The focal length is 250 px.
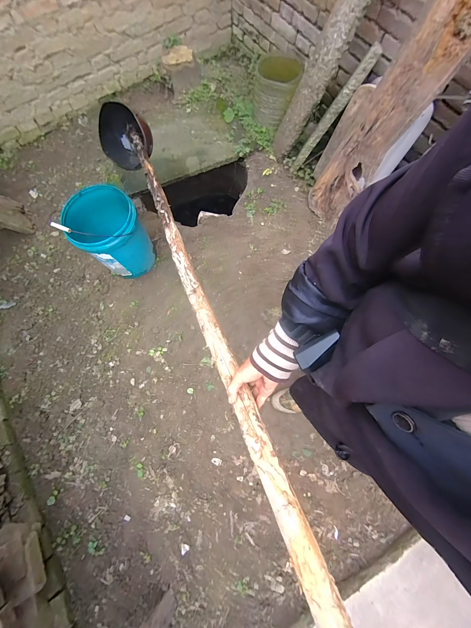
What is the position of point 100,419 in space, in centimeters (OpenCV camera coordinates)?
(-59.4, 46.4, 109.2)

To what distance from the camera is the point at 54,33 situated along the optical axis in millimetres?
1189

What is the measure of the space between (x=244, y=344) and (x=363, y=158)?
3.186 feet

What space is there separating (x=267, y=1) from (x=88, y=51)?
0.965 meters

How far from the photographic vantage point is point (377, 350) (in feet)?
0.620

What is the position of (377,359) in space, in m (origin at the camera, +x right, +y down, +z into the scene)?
(0.105, 0.034, 0.184)

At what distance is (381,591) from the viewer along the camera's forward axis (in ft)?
2.642

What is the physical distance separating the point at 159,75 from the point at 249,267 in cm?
126.3

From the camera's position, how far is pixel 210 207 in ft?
7.491

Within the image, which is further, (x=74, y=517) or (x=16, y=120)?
(x=16, y=120)

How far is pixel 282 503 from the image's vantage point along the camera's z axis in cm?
35.6

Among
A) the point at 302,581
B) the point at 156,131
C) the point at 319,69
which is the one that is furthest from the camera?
the point at 156,131

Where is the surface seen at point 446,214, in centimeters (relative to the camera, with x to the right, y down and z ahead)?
(10.3, -4.9, 12.1)

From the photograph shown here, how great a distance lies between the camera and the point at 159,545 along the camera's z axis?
0.927 meters

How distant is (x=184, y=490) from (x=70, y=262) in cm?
124.1

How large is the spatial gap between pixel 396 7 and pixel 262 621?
7.365ft

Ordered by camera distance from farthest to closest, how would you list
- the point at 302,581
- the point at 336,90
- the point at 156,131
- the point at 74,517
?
the point at 156,131, the point at 336,90, the point at 74,517, the point at 302,581

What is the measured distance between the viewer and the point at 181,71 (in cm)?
141.4

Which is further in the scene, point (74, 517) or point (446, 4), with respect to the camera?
point (74, 517)

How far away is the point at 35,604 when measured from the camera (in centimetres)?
79.3

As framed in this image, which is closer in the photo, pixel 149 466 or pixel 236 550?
pixel 236 550

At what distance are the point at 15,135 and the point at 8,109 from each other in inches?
5.13

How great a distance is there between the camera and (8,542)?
0.783 m
